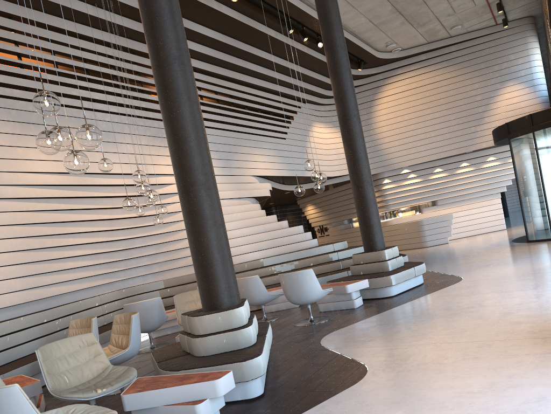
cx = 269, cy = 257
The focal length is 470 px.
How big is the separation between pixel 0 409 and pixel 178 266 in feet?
22.6

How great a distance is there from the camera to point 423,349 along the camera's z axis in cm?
427

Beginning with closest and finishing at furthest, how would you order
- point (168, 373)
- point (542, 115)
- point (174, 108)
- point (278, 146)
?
point (168, 373), point (174, 108), point (542, 115), point (278, 146)

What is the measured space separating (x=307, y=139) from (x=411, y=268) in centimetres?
781

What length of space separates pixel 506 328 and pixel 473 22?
12266 millimetres

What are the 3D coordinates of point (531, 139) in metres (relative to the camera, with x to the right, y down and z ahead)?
(5.68, -2.58, 10.31)

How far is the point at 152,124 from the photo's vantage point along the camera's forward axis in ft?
29.4

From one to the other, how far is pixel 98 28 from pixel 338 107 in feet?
14.3

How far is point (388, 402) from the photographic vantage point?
3213 mm

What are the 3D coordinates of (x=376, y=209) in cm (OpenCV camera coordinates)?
(182, -83, 811)

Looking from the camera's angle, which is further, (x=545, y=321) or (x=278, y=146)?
(x=278, y=146)

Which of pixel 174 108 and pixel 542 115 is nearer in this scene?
pixel 174 108

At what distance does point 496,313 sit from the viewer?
503 cm

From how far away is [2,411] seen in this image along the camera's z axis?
2581 mm

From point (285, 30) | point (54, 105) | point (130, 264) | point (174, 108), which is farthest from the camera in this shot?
point (285, 30)

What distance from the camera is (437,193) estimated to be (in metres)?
16.1

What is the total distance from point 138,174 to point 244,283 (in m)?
2.49

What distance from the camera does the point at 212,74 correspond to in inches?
427

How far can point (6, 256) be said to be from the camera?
20.9 ft

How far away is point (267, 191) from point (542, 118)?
6252 millimetres

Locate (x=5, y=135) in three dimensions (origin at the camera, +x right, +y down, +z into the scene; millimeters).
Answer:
(-3646, -1695, 6529)

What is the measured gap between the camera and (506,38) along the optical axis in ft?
46.2

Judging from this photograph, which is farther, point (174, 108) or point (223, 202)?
point (223, 202)
